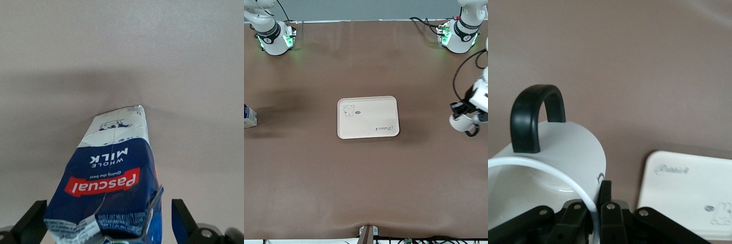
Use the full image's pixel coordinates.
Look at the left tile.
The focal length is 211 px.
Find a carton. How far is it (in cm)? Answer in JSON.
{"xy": [112, 191], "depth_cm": 14.1}
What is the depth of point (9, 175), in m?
0.352
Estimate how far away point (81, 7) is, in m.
0.263
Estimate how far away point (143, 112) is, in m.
0.294
